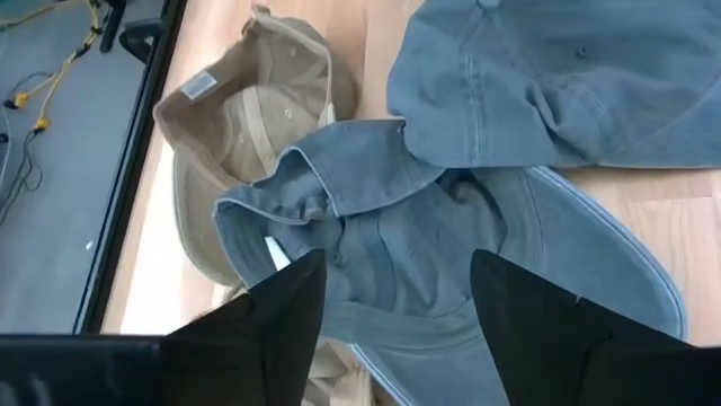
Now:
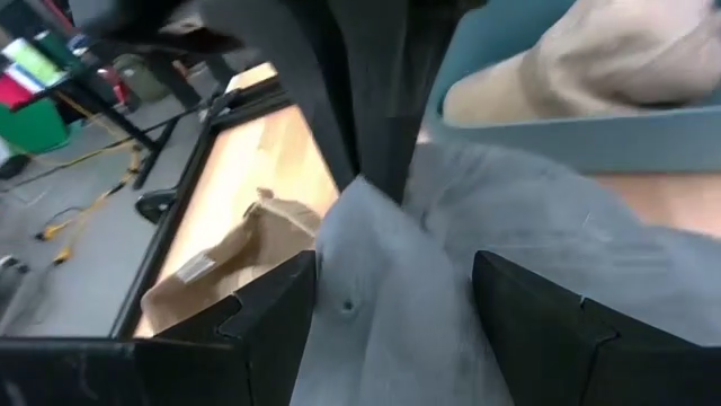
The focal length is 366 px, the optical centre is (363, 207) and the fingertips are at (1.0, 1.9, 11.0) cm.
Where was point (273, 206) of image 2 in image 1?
[272, 20]
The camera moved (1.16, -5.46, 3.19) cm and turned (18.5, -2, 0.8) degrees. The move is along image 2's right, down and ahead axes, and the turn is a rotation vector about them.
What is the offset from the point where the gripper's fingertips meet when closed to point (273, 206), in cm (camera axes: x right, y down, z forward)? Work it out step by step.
In image 1: (272, 20)
Lens distortion: small
With the camera's turn undone = (272, 20) rotated by (-18.5, 2, -0.8) degrees = (292, 154)
Parallax in y = 154 - 206 = -52 px
Pixels from centre = 154 - 207 = -53 px
Depth = (focal length × move down - pixels from centre × move ahead) / parallax = (366 × (-5.46) - (-53) × 3.19) / (-52) = (-1998.36 - (-169.07)) / (-52) = -1829.29 / (-52) = 35.2 cm
Right of the camera = (x - centre x) × depth / focal length = (273 - 363) × 35.2 / 366 = -8.7 cm
Down from the camera = (y - centre y) × depth / focal length = (206 - 207) × 35.2 / 366 = -0.1 cm
From the fingertips = (right, down, depth) - fingertips = (-8.7, -0.1, 35.2) - (1.0, 1.9, 11.0) = (-9.7, -2.0, 24.2) cm
Between the fingers? no
